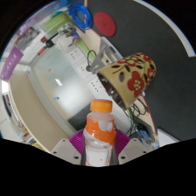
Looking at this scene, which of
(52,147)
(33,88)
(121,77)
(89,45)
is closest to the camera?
(121,77)

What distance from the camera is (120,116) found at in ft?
1.591

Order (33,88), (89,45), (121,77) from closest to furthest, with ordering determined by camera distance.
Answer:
(121,77)
(89,45)
(33,88)

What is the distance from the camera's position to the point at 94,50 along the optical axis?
32.9 centimetres

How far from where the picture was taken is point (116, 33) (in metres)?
0.132

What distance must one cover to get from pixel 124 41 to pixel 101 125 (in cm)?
18.3

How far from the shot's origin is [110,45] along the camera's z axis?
0.597 feet

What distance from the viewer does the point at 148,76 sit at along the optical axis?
0.353 feet

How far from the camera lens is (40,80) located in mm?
413

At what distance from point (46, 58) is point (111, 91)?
536 millimetres

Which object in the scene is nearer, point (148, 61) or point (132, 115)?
point (148, 61)

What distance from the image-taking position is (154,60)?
10.3 cm

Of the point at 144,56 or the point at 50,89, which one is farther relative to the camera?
the point at 50,89

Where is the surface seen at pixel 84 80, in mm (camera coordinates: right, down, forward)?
(-80, -95, 426)

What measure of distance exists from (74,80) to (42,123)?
327mm

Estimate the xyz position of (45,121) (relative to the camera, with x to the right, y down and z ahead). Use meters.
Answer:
(-0.319, 0.141, 0.357)

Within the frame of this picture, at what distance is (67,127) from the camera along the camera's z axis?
470 millimetres

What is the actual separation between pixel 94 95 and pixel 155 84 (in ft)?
1.132

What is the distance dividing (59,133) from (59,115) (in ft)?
0.392

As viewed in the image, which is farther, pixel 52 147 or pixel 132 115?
pixel 132 115

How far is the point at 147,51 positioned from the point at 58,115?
0.544 metres

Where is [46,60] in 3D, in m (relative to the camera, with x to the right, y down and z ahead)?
(-0.369, -0.262, 0.402)

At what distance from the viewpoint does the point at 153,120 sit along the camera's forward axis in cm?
24.3
